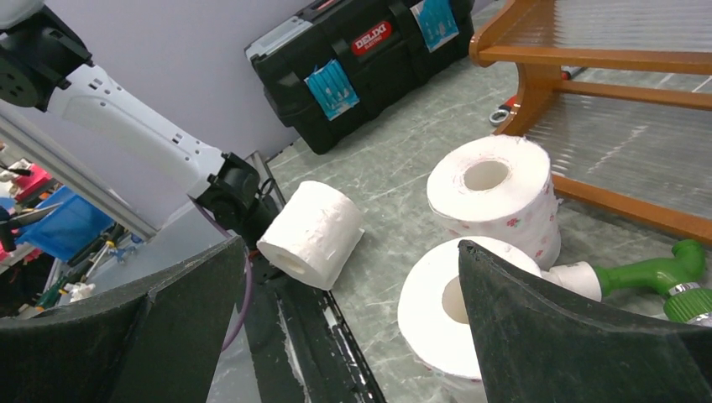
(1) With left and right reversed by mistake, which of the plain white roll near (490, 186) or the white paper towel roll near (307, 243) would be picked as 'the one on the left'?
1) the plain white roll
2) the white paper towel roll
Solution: 1
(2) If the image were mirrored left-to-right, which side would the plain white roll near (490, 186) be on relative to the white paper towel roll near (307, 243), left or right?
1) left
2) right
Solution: 1
